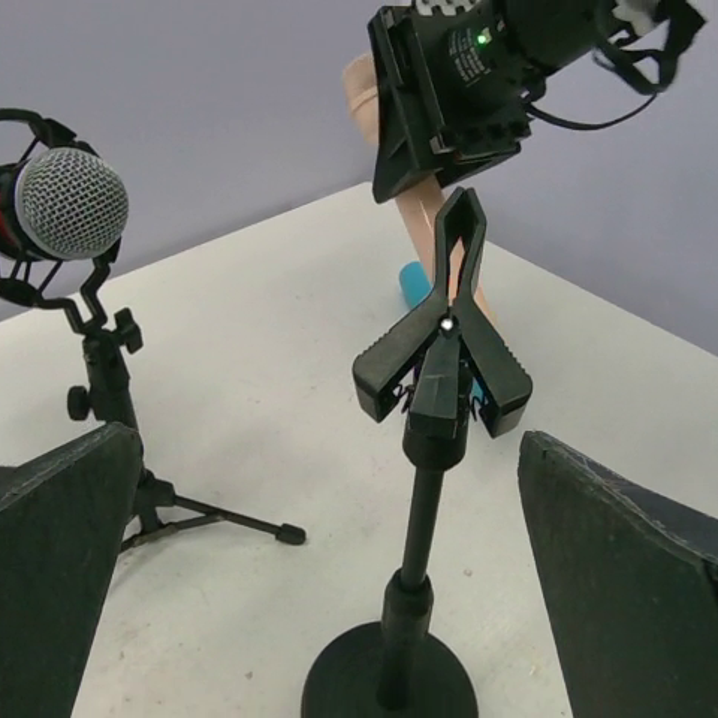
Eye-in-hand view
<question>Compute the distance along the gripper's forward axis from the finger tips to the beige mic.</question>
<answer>0.295 metres forward.</answer>
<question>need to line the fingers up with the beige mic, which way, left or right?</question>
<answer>Right.</answer>
